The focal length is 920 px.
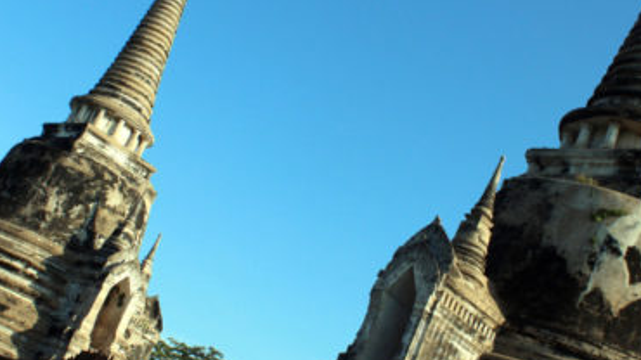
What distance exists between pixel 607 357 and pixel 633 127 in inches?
239

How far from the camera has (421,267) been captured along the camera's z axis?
1638 centimetres

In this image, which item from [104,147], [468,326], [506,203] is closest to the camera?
[468,326]

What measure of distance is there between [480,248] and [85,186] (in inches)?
551

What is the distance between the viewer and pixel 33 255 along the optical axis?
25.6 metres

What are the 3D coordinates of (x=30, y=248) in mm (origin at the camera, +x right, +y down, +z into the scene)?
(-8096, 1904, 25687)

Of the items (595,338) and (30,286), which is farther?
(30,286)

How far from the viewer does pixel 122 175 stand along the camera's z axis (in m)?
28.2

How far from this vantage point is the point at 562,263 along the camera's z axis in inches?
714

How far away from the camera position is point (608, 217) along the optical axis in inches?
720

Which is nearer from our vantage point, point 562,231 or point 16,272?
point 562,231

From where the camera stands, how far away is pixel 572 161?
20.5 metres

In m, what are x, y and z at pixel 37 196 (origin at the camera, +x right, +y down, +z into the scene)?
(-8.22, 0.47, 26.68)

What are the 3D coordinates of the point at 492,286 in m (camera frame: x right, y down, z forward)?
(3.43, 2.12, 18.27)

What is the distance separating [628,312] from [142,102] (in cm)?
1781

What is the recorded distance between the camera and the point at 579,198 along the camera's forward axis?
18759 mm

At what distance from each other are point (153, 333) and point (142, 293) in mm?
1963

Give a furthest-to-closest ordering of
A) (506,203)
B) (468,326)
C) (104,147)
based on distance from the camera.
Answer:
(104,147) → (506,203) → (468,326)

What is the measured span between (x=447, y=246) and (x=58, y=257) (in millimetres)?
13707

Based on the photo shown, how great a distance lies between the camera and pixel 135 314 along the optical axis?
26.3 m

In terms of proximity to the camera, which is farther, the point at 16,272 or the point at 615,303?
the point at 16,272

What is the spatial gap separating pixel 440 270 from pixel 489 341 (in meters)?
2.13

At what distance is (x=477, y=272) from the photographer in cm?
1717
